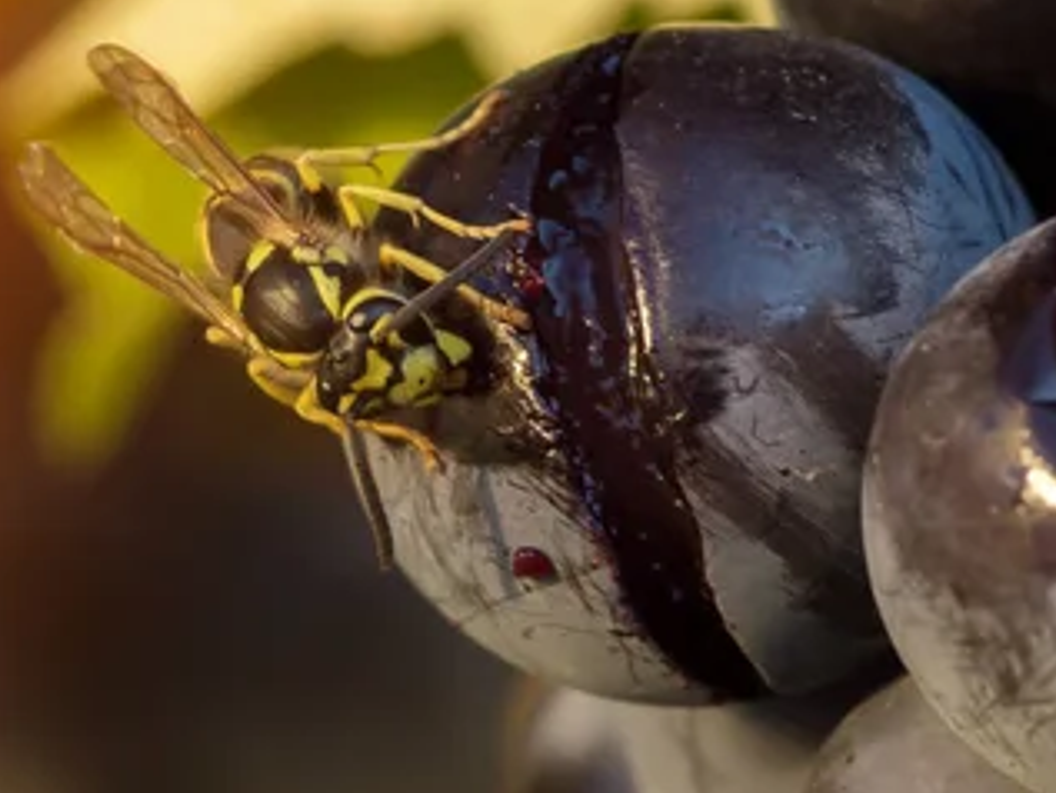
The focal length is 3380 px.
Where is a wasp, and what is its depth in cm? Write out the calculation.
Pixel: (301, 271)
Endpoints: (34, 144), (468, 384)
Size in the image = sqrt((468 - 34)^2 + (384 - 144)^2) = 496 px
True size ≈ 1.5 cm
Distance = focal length * true size / size in the image = 3380 * 1.5 / 496 = 10.2 cm
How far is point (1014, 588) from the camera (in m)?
0.086
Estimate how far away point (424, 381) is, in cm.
9.5
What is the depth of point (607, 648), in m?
0.097
